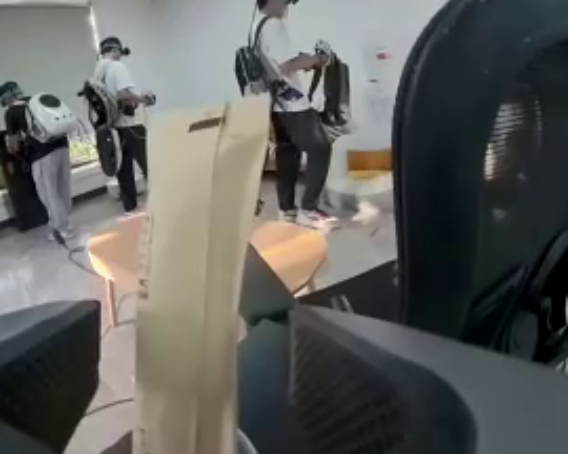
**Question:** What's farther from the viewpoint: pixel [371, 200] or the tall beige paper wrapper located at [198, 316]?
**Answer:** Pixel [371, 200]

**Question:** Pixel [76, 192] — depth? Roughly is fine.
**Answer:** Around 3.2 m

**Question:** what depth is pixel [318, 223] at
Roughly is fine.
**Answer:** Around 2.3 m

